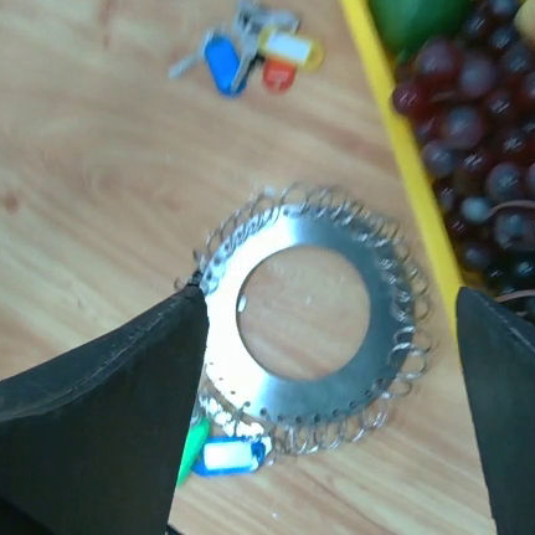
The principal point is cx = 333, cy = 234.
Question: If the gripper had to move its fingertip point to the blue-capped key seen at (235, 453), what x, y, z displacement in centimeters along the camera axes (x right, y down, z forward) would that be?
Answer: (-5.4, 11.6, 17.3)

